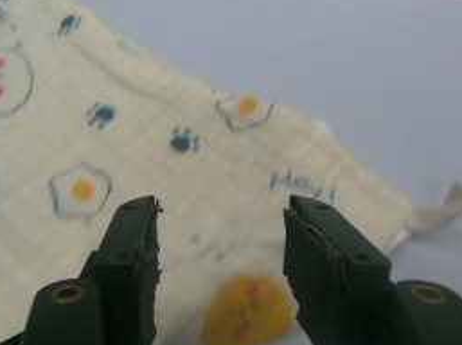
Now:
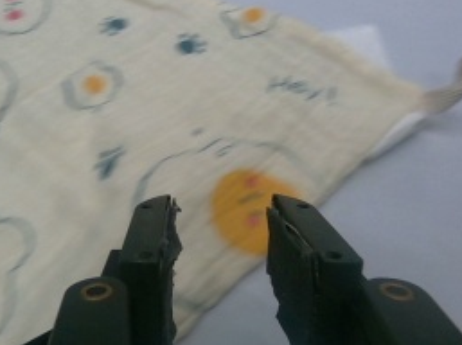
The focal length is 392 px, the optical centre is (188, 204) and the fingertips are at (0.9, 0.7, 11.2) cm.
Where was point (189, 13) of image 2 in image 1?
[181, 103]
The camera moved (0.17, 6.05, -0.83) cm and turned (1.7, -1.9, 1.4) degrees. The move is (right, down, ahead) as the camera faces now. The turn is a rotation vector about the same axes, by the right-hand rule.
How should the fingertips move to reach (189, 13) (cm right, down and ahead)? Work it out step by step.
Same point in image 1: (181, 103)
Lens distortion: small
Corrected for the turn = (181, 103) rotated by (-1.7, 1.9, -1.4) degrees = (192, 115)
Parallax in y = 115 - 13 = 102 px
Pixels from centre = 115 - 204 = -89 px
Depth = (focal length * move down - pixels from centre * move ahead) / parallax = (392 * 6.05 - (-89) * (-0.83)) / 102 = (2371.6 - 73.87) / 102 = 2297.73 / 102 = 22.5 cm
Right of the camera = (x - centre x) * depth / focal length = (189 - 188) * 22.5 / 392 = 0.1 cm
Down from the camera = (y - centre y) * depth / focal length = (13 - 204) * 22.5 / 392 = -11.0 cm
Offset = (right, down, depth) - fingertips = (0.1, -11.0, 22.5) - (0.9, 0.7, 11.2) = (-0.8, -11.7, 11.3) cm
Between the fingers? no
